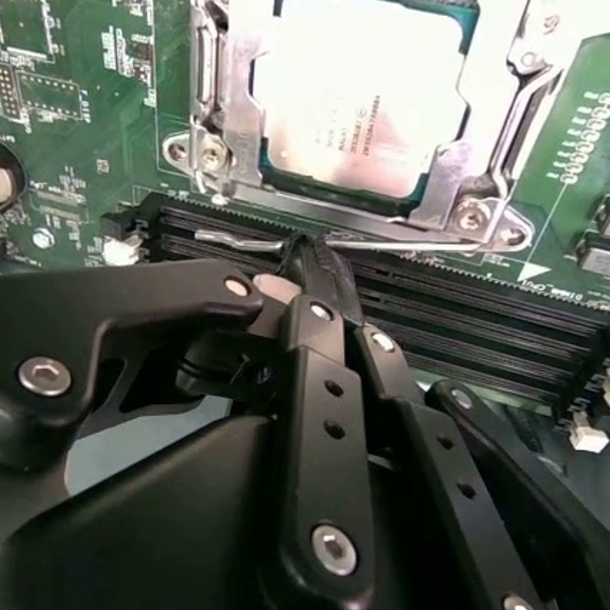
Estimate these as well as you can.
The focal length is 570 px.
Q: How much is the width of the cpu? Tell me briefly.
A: 49mm
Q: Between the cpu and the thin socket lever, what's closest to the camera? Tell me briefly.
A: The cpu, by the look of it.
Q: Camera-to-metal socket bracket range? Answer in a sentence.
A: The metal socket bracket sits about 130mm away.
